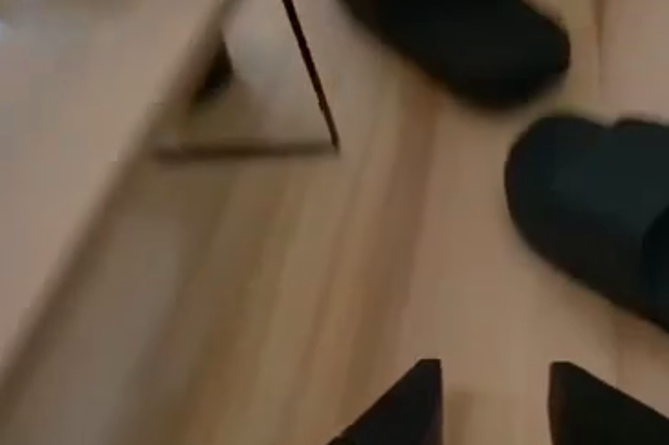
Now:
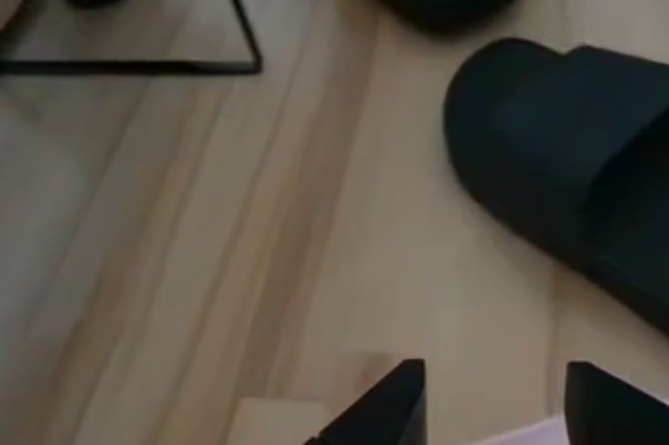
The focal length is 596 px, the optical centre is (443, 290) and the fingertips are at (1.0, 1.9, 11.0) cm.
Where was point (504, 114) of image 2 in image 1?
[560, 180]
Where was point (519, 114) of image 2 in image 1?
[574, 180]
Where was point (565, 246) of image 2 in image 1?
[624, 291]
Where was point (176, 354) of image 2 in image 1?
[284, 394]
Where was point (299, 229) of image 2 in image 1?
[382, 284]
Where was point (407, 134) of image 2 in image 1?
[472, 199]
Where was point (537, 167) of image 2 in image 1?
[596, 224]
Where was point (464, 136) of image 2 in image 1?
[525, 199]
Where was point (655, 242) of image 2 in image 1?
out of view
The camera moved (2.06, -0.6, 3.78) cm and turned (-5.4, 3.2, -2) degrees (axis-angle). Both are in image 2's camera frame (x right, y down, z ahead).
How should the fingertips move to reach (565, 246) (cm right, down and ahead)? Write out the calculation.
In image 1: (624, 291)
Lens distortion: small
Corrected for the turn = (624, 291) rotated by (5.4, -3.2, 2) degrees = (590, 241)
Disparity in x = 590 - 565 = 25 px
Pixels from centre = 590 - 443 = 147 px
Depth = (focal length × move right - pixels from centre × move ahead) / disparity = (596 × 2.06 - 147 × 3.78) / 25 = (1227.76 - 555.66) / 25 = 672.1 / 25 = 26.9 cm
Right of the camera = (x - centre x) × depth / focal length = (565 - 443) × 26.9 / 596 = 5.5 cm
Down from the camera = (y - centre y) × depth / focal length = (246 - 290) × 26.9 / 596 = -2.0 cm
From the fingertips = (right, down, depth) - fingertips = (5.5, -2.0, 26.9) - (1.0, 1.9, 11.0) = (4.5, -3.9, 15.9) cm
Between the fingers? no
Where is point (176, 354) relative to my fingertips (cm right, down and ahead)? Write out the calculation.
In image 1: (284, 394)
Lens distortion: small
Corrected for the turn = (284, 394) rotated by (5.4, -3.2, 2) degrees = (247, 332)
Disparity in x = 247 - 176 = 71 px
Pixels from centre = 247 - 443 = -196 px
Depth = (focal length × move right - pixels from centre × move ahead) / disparity = (596 × 2.06 - (-196) × 3.78) / 71 = (1227.76 - (-740.88)) / 71 = 1968.64 / 71 = 27.7 cm
Right of the camera = (x - centre x) × depth / focal length = (176 - 443) × 27.7 / 596 = -12.4 cm
Down from the camera = (y - centre y) × depth / focal length = (354 - 290) × 27.7 / 596 = 3.0 cm
From the fingertips = (right, down, depth) - fingertips = (-12.4, 3.0, 27.7) - (1.0, 1.9, 11.0) = (-13.4, 1.1, 16.7) cm
Between the fingers? no
